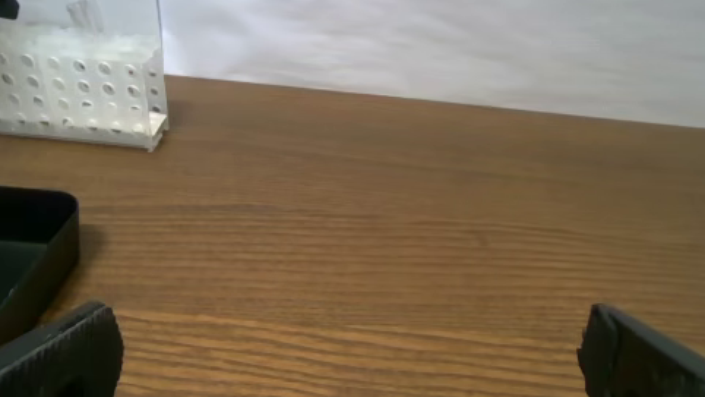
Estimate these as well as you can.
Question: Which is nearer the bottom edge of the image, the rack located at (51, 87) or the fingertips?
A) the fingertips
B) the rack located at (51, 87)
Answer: A

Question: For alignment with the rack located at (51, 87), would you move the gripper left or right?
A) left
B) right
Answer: A

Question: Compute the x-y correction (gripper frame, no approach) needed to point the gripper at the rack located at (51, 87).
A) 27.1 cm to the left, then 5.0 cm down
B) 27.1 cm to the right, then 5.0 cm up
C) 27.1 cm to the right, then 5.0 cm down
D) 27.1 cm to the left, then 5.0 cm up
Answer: A

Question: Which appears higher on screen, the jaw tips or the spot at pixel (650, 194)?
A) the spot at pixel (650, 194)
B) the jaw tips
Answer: A

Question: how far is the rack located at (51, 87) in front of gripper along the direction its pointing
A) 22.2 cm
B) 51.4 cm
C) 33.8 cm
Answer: C

